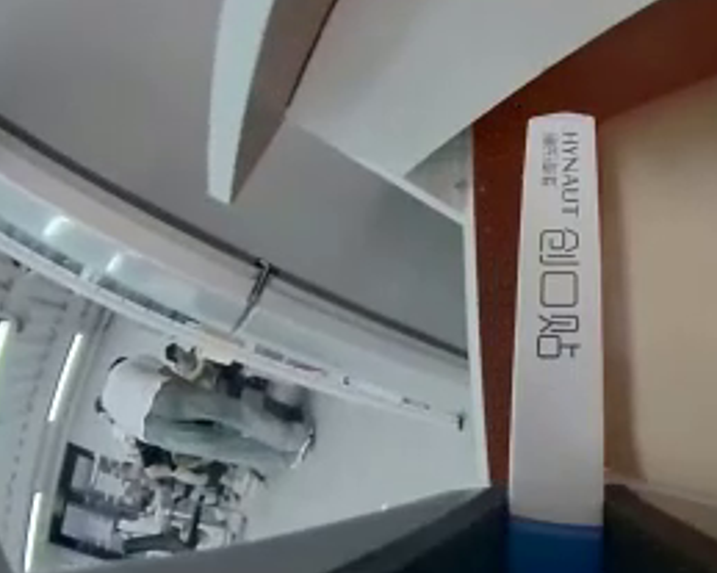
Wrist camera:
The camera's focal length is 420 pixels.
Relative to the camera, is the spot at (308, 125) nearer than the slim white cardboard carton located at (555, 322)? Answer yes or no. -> no
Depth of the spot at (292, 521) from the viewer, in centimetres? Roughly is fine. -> 272 centimetres
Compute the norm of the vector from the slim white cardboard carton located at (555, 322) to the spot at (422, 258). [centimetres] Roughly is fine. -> 58 centimetres
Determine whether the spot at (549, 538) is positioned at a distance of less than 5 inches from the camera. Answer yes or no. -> yes
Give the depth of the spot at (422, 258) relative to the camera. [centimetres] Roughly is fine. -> 67 centimetres
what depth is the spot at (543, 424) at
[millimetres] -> 94 millimetres
